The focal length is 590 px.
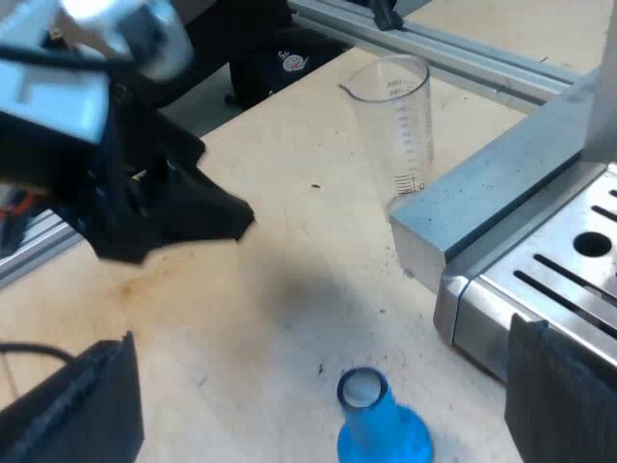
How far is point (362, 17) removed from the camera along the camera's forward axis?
62.1 cm

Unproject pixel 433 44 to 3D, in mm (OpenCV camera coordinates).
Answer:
(107, -182, 547)

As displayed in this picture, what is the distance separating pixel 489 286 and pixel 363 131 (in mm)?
136

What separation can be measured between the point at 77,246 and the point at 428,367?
1.078ft

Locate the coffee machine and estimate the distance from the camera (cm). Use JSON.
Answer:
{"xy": [540, 260], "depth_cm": 31.1}

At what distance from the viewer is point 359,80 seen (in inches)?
16.50

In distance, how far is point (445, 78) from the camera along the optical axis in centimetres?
54.7

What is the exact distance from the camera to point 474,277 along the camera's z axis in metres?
0.314

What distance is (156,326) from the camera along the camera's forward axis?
42.6 centimetres

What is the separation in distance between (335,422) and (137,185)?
0.579 feet

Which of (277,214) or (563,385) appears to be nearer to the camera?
(563,385)

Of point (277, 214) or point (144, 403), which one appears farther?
point (277, 214)

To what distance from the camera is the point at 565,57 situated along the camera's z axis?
0.530m

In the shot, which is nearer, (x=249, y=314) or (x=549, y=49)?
(x=249, y=314)

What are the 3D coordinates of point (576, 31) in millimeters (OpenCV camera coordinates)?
(243, -197, 555)

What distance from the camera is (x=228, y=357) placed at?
0.391 meters

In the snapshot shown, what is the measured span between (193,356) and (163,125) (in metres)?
0.157

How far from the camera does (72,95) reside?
24.7 cm
